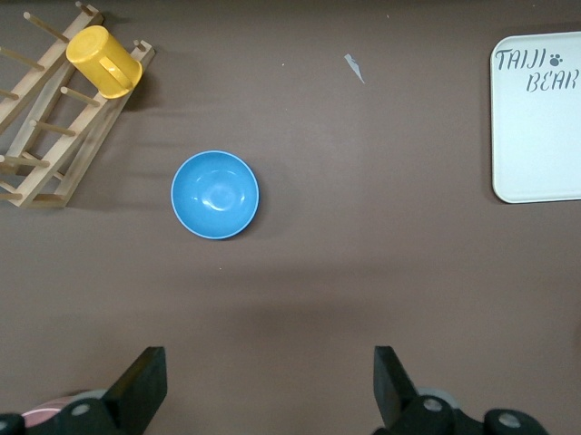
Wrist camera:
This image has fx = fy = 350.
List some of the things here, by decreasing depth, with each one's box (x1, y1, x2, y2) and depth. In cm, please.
wooden mug rack: [0, 2, 155, 208], 58.0 cm
blue bowl: [171, 150, 259, 239], 57.1 cm
white tray: [491, 32, 581, 203], 55.8 cm
yellow mug: [66, 25, 143, 99], 45.6 cm

